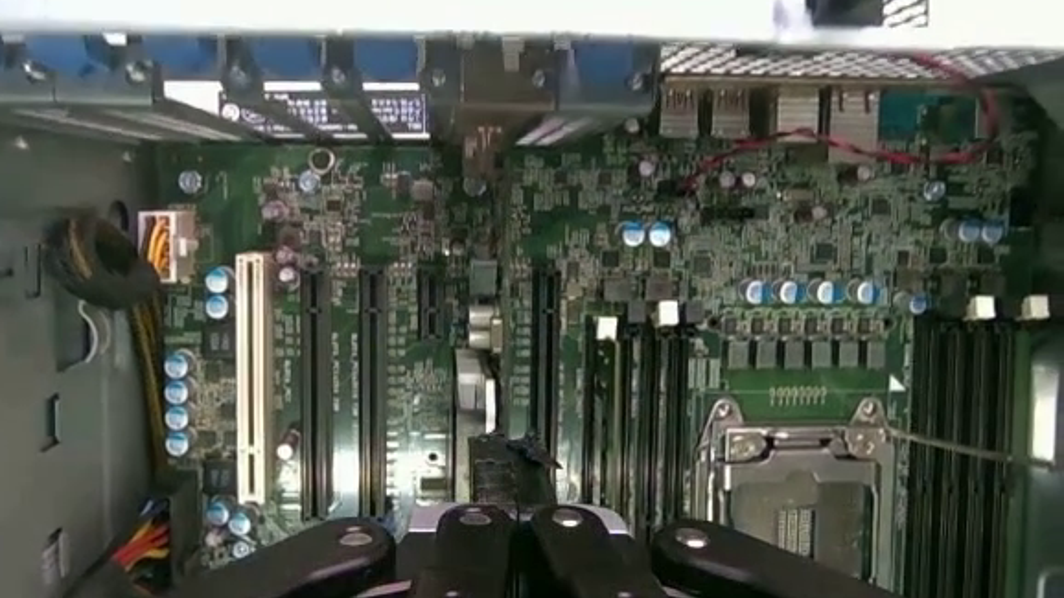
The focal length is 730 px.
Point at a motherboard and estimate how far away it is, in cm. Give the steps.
Position in the image: (742, 335)
Edge pixels: (168, 300), (1016, 363)
Span in pixels = √((1016 − 168)² + (363 − 300)²) = 850 px
True span ≈ 31.1 cm
Distance = focal length × true span / span in pixels = 730 × 31.1 / 850 = 26.7 cm
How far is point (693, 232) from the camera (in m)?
0.262
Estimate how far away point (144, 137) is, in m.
0.225
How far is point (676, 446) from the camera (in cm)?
26.4
